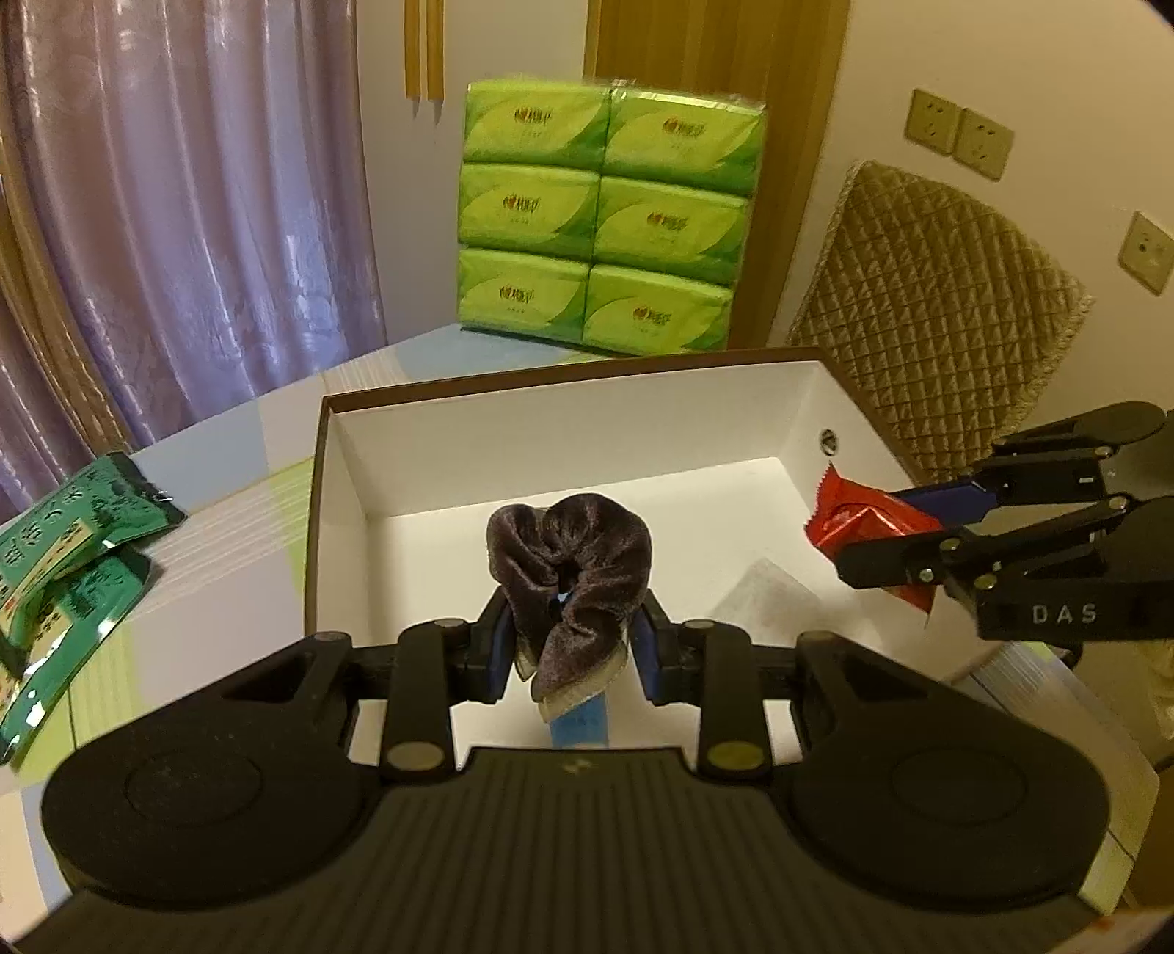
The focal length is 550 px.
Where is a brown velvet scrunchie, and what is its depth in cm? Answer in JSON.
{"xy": [588, 548], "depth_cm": 13.8}
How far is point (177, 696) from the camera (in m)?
0.258
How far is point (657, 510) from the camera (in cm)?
39.5
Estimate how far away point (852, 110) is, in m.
0.649
